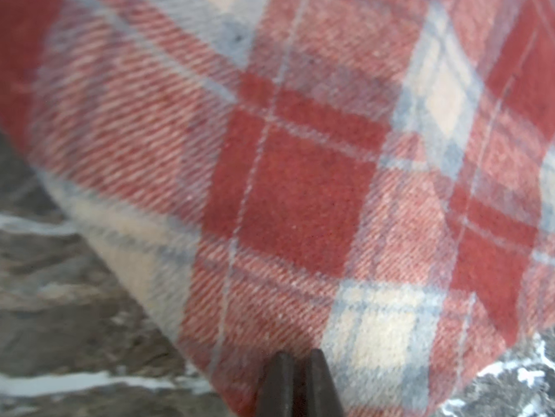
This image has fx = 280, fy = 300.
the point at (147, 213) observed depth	8 cm
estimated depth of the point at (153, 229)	9 cm
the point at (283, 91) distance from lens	9 cm
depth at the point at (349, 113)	9 cm
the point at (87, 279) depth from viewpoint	8 cm
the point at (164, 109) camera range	8 cm
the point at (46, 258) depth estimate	8 cm
